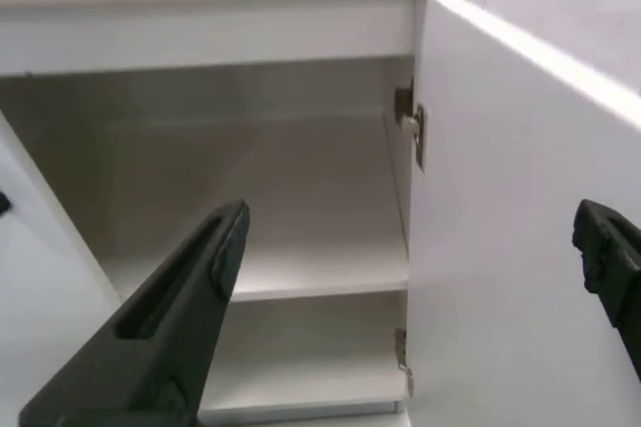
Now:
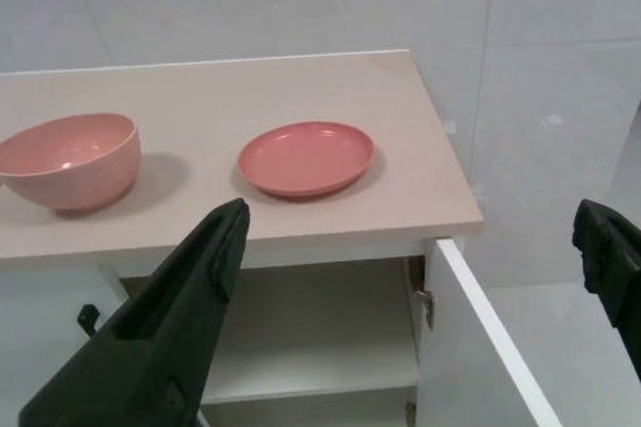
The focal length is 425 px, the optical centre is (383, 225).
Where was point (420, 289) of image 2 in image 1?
[407, 113]
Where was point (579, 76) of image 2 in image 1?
out of view
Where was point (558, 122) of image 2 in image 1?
[576, 27]
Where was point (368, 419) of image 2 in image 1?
[349, 358]
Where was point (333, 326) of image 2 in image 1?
[303, 225]
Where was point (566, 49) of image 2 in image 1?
out of view
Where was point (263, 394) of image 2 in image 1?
hidden
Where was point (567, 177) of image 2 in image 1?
hidden
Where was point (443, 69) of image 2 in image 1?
out of view
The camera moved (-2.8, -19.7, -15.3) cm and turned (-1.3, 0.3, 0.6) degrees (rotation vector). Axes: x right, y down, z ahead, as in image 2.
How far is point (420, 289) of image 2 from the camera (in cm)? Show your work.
Same point in image 1: (407, 113)
Lens distortion: small
Without the rotation = (407, 113) rotated by (1.3, -0.3, -0.6) degrees = (404, 102)
Parallax in y = 102 - 289 = -187 px
Pixels from centre = 102 - 225 = -123 px
Depth = (focal length · move down - pixels from centre · move ahead) / parallax = (425 · (-19.7) - (-123) · (-15.3)) / (-187) = (-8372.5 - 1881.9) / (-187) = -10254.4 / (-187) = 54.8 cm
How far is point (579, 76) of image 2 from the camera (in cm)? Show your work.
Same point in image 1: out of view, so can't triangulate
Depth by eye ≈ 96.7 cm
